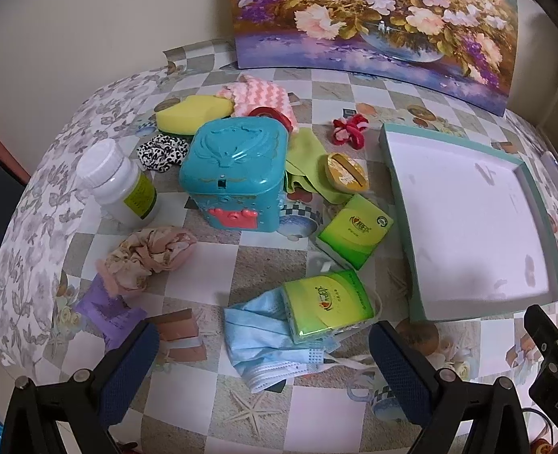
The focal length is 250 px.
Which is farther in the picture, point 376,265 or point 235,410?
point 376,265

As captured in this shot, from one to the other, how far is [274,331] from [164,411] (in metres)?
0.134

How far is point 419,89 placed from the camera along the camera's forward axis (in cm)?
36.5

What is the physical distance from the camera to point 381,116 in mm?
320

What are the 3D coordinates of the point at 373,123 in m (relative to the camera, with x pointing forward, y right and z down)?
(0.312, 0.136, -0.149)

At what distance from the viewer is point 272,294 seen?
0.201m

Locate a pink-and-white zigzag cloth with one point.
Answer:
[260, 96]

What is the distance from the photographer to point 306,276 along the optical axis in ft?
0.723

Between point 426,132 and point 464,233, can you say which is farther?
point 426,132

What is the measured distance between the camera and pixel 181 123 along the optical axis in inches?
10.38

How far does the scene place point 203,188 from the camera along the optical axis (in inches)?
6.81

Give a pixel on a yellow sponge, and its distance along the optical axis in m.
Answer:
(192, 112), 0.269 m

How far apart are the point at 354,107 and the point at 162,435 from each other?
18.56 inches

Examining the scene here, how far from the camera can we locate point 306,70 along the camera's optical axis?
0.392 meters

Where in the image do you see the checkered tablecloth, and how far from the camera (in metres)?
(200, 265), 0.230 metres

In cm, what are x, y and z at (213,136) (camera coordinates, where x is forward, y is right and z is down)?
(18.9, -5.2, -7.5)

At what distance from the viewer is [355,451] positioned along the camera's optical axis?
0.454 feet

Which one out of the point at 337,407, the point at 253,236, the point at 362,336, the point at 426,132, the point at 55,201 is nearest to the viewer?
the point at 337,407

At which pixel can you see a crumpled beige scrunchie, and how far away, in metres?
[147, 257], 0.207 metres

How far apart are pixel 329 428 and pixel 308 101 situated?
0.404 metres

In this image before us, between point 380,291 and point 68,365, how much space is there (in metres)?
0.361

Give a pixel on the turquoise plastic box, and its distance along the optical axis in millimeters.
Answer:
[236, 172], 171 millimeters

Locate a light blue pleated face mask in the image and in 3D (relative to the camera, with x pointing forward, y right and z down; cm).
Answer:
(264, 350), at (17.3, -1.0, 9.4)
